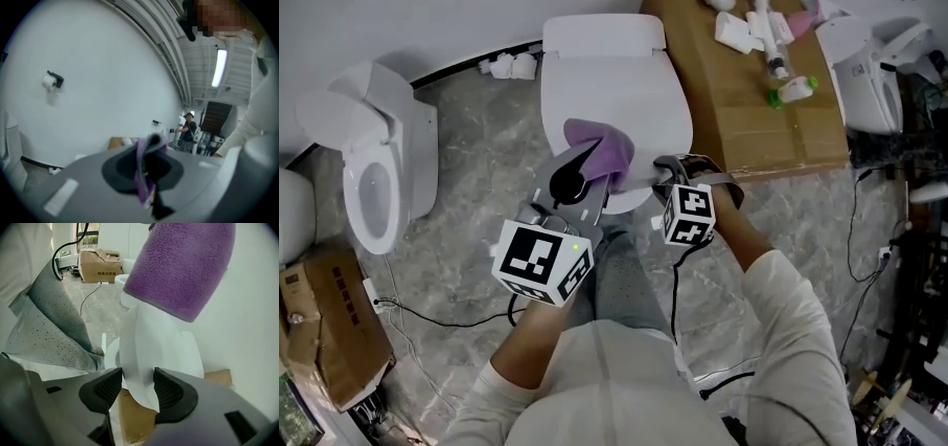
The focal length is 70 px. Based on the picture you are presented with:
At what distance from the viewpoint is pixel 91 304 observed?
38.78 inches

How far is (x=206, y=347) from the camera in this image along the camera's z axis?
1.861ft

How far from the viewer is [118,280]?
2.439ft

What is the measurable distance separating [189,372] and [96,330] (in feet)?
3.371

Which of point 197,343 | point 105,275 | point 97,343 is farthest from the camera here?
point 105,275

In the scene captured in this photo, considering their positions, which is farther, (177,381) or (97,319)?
(97,319)

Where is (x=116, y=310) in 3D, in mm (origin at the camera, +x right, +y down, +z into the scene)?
(-350, -353, 1042)

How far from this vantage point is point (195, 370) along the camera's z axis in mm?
411

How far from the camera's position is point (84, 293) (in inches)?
41.02

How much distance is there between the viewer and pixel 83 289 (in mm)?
1064

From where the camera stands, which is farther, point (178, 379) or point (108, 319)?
point (108, 319)

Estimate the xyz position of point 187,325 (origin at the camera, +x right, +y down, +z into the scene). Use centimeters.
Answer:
(57.3, -9.9, 78.6)

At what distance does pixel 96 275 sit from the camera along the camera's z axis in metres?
1.079

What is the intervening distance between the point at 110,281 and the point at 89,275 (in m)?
0.445

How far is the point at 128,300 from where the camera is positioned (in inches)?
40.01

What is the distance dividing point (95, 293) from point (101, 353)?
1.069 metres

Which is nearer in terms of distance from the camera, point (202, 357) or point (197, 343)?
point (202, 357)

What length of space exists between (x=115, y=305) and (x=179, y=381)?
3.983 feet

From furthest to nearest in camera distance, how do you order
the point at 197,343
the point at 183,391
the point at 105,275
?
the point at 105,275, the point at 197,343, the point at 183,391

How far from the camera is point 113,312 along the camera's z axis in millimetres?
1018

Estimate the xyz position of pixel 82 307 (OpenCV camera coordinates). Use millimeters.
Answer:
(-876, -424, 931)

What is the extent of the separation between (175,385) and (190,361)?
51.6 cm

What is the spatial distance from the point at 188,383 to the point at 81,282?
2.085 metres
